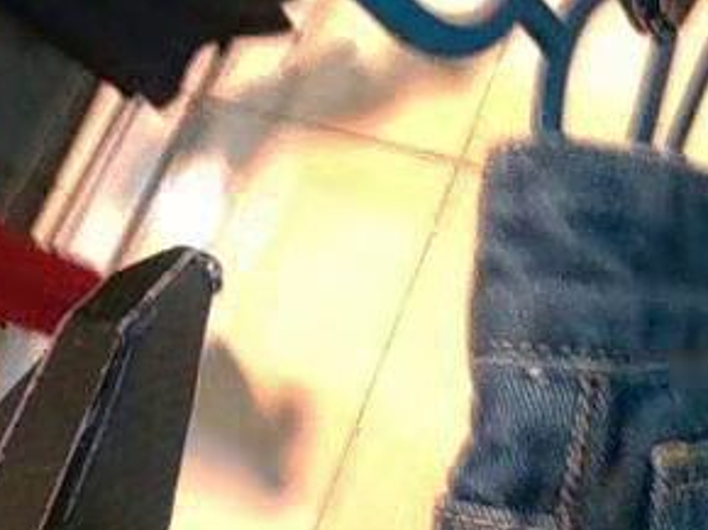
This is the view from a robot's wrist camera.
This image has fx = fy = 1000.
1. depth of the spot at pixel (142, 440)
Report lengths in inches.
3.5 in
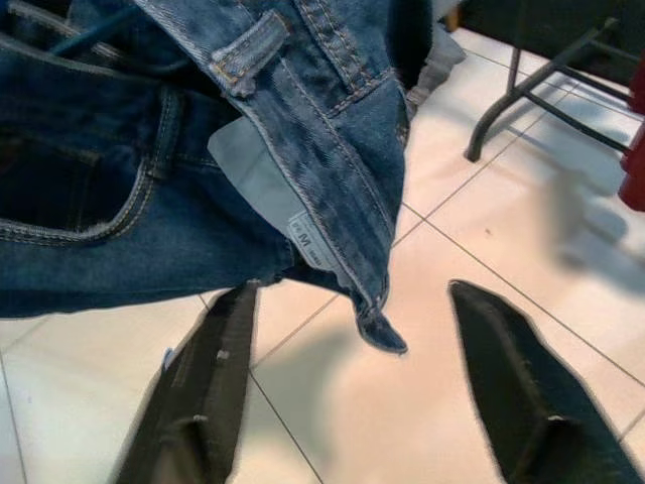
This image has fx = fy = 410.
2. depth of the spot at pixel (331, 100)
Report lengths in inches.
8.0 in
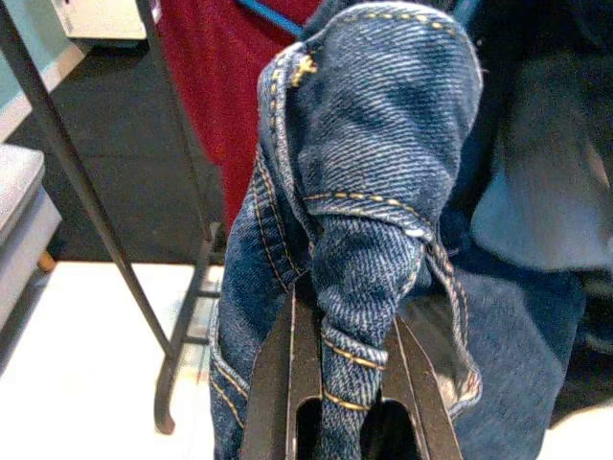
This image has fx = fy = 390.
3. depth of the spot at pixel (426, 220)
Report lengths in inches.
2.9 in
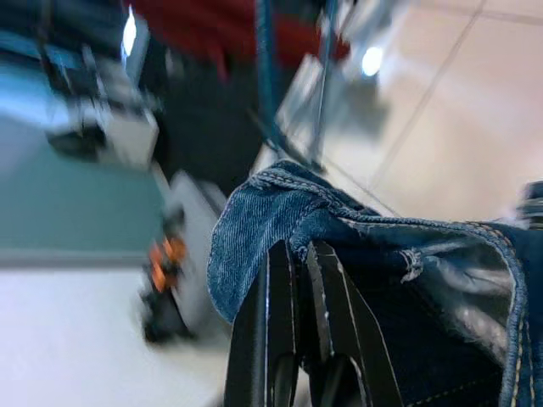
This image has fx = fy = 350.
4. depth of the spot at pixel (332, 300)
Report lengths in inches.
3.0 in
